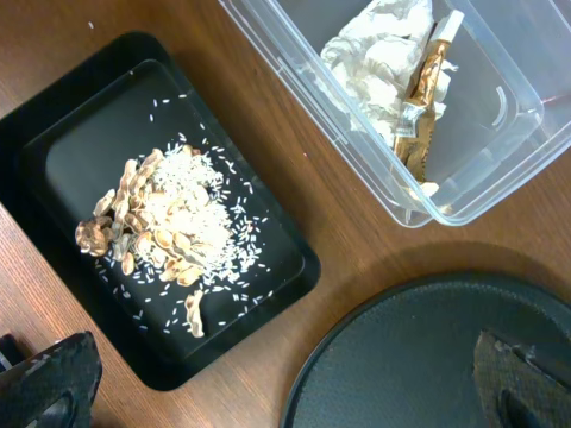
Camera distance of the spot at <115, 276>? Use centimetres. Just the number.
36.6
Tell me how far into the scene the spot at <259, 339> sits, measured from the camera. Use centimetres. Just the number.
37.8
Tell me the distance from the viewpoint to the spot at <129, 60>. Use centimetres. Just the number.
35.3
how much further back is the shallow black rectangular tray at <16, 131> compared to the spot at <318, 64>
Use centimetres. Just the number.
6.4
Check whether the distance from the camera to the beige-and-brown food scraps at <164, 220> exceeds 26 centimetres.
Yes.
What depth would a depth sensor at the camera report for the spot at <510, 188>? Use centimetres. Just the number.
27.8
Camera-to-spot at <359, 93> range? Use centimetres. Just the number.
34.7
